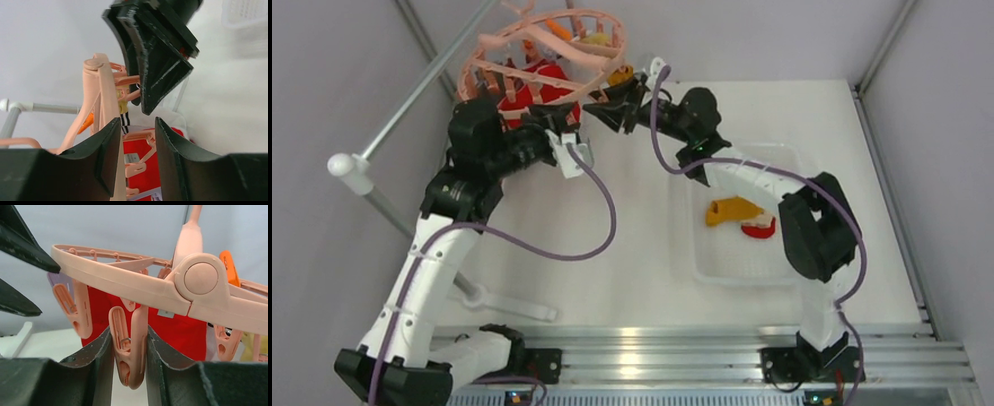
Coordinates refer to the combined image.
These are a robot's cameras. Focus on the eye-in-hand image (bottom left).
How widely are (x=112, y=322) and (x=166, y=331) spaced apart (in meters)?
0.210

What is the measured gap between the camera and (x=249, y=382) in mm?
31

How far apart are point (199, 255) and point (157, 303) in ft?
0.106

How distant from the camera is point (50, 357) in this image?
508 millimetres

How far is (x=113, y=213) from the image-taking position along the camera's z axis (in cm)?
51.1

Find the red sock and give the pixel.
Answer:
(104, 305)

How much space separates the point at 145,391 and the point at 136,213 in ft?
1.780

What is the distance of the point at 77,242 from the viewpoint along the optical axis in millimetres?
528

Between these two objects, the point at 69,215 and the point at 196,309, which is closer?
the point at 196,309

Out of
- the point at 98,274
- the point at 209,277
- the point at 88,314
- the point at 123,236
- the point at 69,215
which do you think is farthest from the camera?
the point at 123,236

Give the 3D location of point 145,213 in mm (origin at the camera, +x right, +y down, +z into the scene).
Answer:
(38, -309, 539)

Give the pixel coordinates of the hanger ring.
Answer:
(125,280)

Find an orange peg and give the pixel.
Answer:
(228, 267)

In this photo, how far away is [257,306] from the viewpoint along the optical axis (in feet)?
0.270

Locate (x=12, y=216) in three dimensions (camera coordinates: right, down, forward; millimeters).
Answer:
(-97, -72, 131)

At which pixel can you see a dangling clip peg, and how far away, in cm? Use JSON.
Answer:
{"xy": [132, 351], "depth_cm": 11.1}

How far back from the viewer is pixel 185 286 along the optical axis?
0.084 meters

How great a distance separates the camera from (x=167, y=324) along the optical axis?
312mm

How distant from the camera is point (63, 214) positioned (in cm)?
47.6

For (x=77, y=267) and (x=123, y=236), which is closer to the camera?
(x=77, y=267)

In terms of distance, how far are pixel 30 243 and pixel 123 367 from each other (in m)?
0.118
